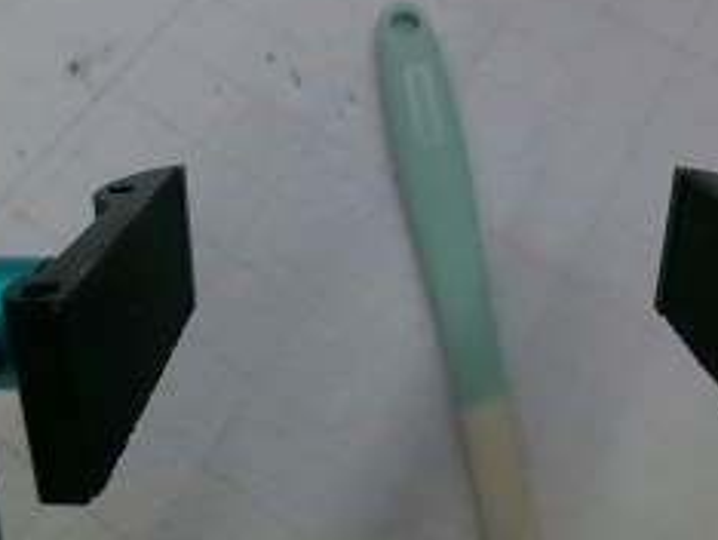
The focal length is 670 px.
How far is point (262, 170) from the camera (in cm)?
16.9
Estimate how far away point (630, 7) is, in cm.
19.4
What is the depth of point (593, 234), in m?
0.17
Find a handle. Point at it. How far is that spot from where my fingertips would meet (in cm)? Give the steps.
Where the fingertips would meet: at (419, 218), depth ≈ 11.4 cm
Handle: at (434, 158), depth ≈ 16.8 cm
Forward = object depth − fingertip depth = 16.8 − 11.4 = 5.4 cm
Right of the fingertips ≈ 0.8 cm
Down from the fingertips ≈ -1.2 cm
Straight-line distance = √(forward² + right² + down²) = √(5.4² + 0.8² + (-1.2)²) = 5.6 cm
